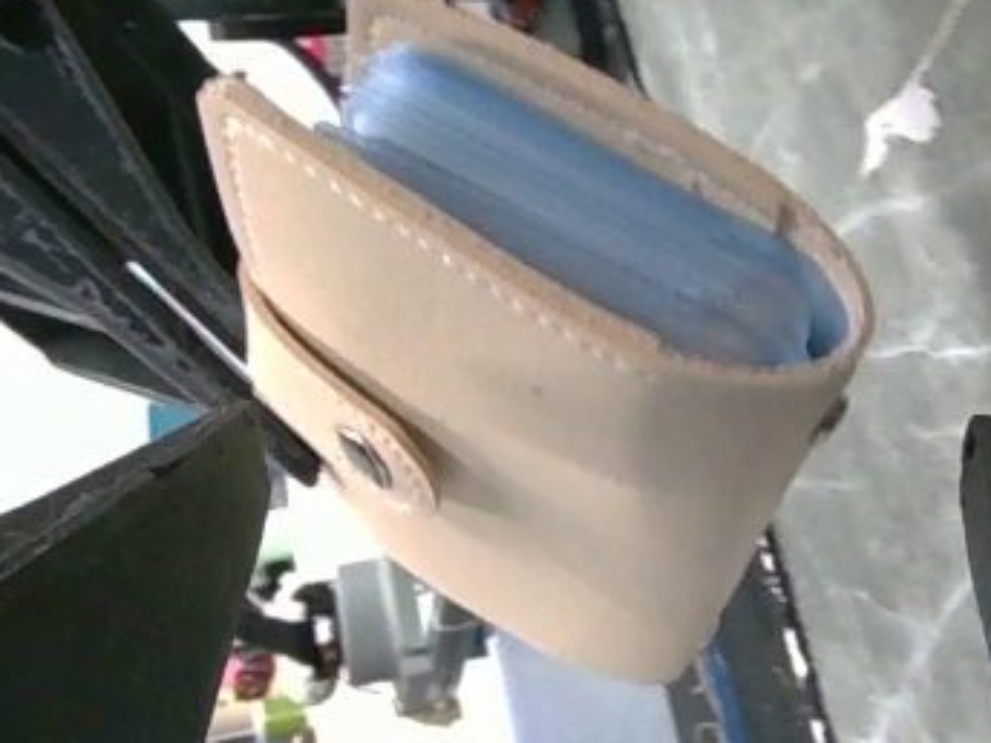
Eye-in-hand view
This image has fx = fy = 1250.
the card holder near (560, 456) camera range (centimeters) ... 15
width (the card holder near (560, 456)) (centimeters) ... 8
